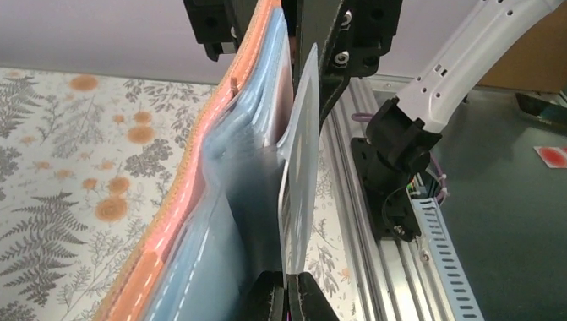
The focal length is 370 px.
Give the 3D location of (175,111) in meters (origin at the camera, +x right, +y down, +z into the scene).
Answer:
(-0.189, -0.085, 0.637)

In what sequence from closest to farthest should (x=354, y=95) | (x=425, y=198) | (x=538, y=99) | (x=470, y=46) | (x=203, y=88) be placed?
1. (x=470, y=46)
2. (x=425, y=198)
3. (x=203, y=88)
4. (x=354, y=95)
5. (x=538, y=99)

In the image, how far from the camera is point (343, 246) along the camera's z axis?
1.660 ft

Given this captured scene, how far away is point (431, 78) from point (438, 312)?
0.958 ft

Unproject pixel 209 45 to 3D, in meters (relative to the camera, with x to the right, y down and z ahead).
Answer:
(-0.038, -0.059, 0.188)

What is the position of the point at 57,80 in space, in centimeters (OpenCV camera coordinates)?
(-40.3, -14.3, 64.4)

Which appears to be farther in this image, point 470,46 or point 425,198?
point 425,198

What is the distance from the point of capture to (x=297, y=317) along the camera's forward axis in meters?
0.069

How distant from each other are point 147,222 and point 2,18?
0.508 m

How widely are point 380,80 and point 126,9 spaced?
1.738 ft

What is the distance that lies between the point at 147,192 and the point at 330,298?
28.9 centimetres

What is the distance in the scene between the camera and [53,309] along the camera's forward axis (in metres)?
0.394

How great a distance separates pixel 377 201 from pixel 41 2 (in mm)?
675

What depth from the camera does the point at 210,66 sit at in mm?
769

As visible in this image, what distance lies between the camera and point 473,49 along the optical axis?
1.349ft

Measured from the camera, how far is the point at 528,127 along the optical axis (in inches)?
29.86

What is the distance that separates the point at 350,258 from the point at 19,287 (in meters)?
0.397

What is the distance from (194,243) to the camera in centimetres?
6.1

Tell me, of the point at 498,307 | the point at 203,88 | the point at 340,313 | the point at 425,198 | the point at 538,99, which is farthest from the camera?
the point at 538,99

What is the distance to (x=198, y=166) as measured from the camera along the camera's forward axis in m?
0.068

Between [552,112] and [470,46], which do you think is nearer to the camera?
[470,46]

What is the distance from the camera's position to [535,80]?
0.836 metres
